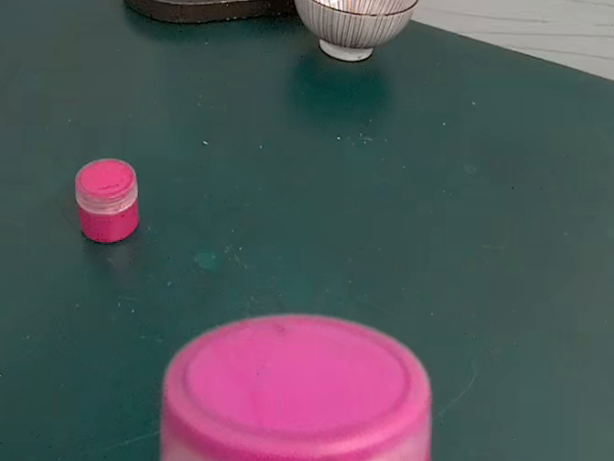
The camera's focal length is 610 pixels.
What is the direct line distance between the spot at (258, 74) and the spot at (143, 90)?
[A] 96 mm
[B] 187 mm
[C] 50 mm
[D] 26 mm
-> [A]
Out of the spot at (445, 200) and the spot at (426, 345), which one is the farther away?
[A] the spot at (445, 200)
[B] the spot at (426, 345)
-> [A]
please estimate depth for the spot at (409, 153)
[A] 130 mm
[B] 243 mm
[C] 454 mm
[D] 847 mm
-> [C]
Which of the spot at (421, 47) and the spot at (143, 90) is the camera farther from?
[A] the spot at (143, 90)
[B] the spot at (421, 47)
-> [B]
